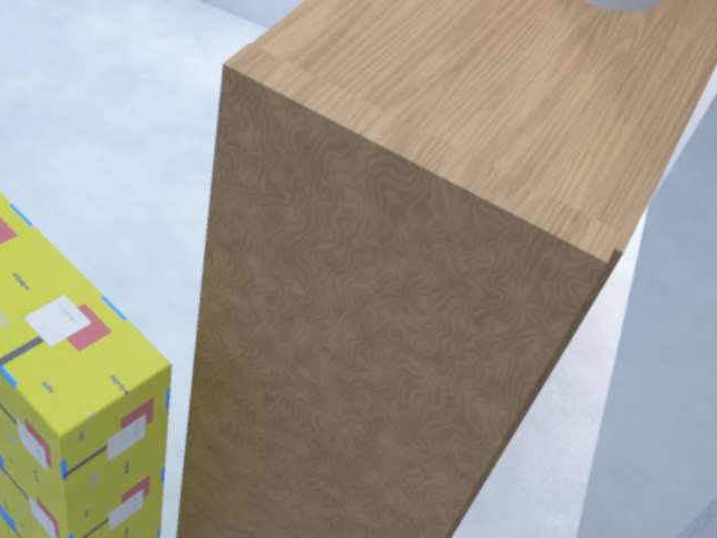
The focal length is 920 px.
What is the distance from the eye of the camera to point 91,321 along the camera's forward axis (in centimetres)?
41.9

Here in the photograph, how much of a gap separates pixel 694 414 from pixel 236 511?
5.389 feet

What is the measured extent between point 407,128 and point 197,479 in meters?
0.309

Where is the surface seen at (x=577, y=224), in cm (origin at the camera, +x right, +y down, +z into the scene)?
(7.5, -1.5, 31.7)

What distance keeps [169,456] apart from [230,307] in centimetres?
32.9

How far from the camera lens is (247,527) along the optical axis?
567mm

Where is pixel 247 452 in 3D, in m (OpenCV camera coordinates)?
(-0.061, 0.101, 0.509)

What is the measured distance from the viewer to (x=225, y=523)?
57.9 cm

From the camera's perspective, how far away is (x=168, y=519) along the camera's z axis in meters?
0.688

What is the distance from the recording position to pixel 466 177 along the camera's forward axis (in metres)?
0.322

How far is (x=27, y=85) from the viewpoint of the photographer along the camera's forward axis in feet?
3.170

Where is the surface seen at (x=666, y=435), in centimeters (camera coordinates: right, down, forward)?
(64.5, 34.9, 193.6)

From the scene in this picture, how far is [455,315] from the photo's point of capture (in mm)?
359

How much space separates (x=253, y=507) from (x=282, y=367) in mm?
144

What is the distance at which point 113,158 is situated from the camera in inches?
36.25

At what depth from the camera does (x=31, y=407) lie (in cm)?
38.7
